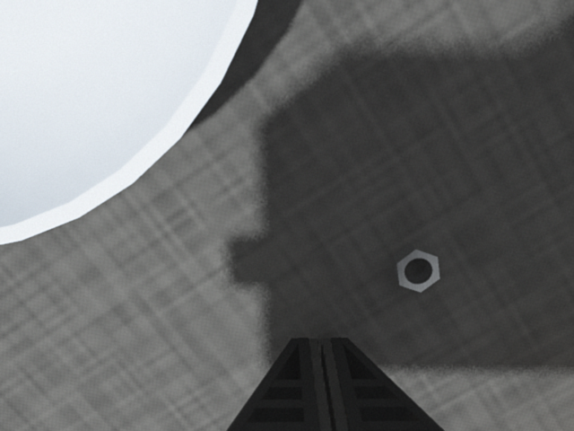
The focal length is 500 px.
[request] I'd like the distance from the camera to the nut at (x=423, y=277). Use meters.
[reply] around 0.122 m
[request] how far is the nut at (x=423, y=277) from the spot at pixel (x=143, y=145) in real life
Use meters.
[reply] around 0.073 m
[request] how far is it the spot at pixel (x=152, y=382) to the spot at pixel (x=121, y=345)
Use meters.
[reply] around 0.013 m
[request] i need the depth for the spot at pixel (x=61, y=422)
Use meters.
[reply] around 0.137 m
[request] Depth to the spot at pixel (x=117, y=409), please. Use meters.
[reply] around 0.136 m
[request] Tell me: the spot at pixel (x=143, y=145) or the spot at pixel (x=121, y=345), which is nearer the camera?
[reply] the spot at pixel (x=143, y=145)
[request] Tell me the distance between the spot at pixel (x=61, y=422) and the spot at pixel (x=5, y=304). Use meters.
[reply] around 0.037 m
